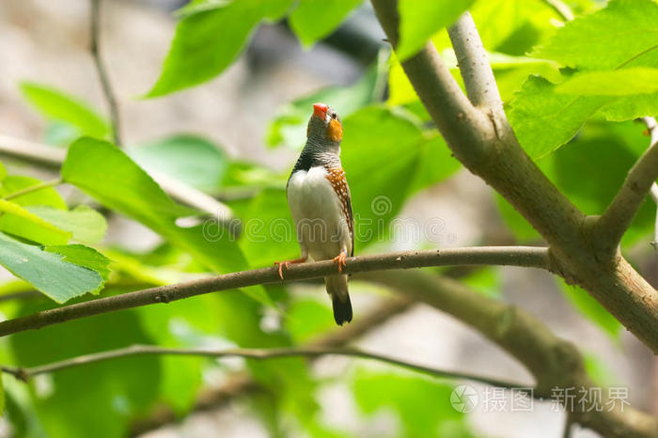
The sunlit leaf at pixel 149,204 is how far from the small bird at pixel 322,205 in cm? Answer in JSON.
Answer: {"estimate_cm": 10.3}
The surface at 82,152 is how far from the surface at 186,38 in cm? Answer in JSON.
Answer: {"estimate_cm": 7.9}
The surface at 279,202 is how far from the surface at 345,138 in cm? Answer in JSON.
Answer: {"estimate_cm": 4.8}
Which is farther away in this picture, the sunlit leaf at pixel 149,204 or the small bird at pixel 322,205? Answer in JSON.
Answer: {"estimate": "small bird"}
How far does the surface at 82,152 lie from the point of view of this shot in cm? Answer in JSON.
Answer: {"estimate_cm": 42.0}
